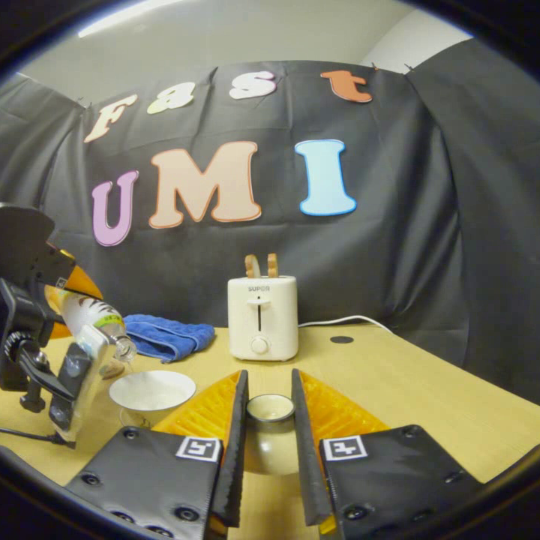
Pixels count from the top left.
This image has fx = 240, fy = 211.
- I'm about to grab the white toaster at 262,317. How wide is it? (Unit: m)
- It measures about 0.136 m.
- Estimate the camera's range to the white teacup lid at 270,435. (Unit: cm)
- Roughly 9.4 cm.
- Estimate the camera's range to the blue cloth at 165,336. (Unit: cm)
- 47.4 cm or so.
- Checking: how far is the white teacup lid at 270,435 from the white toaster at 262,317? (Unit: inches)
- 13.9 in
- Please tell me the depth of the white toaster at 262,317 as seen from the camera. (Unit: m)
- 0.446 m, roughly.
